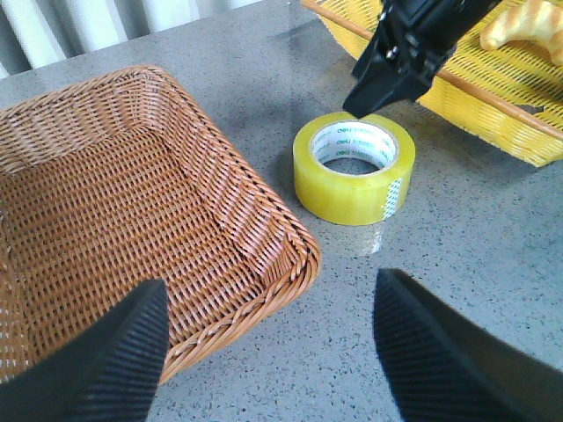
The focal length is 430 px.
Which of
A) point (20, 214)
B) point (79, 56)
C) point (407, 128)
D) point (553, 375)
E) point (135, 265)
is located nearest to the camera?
point (553, 375)

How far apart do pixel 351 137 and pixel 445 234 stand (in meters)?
0.13

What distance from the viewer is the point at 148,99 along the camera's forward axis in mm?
481

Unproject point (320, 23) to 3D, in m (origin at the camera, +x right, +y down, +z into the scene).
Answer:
(0.060, -0.261, 0.673)

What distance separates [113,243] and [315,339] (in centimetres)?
19.2

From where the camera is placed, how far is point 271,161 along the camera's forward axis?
0.46 meters

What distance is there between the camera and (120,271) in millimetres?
358

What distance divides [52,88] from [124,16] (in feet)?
0.52

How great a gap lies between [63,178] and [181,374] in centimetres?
24.2

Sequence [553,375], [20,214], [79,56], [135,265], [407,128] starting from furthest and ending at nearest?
1. [79,56]
2. [407,128]
3. [20,214]
4. [135,265]
5. [553,375]

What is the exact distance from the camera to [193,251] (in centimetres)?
36.8

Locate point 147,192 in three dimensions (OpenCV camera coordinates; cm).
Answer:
(-13.1, 0.1, 42.0)

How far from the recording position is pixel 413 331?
0.09 metres

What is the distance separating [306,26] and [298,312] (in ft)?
1.58

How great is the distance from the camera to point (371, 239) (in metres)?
0.38

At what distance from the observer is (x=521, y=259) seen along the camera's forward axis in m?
0.36

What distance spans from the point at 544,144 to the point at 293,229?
0.25 metres

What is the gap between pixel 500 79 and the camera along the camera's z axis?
50.9cm

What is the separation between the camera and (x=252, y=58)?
61.5 centimetres

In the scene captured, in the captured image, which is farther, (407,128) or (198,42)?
(198,42)

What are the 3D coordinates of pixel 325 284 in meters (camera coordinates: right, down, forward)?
(0.035, 0.076, 0.354)

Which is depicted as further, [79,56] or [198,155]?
[79,56]
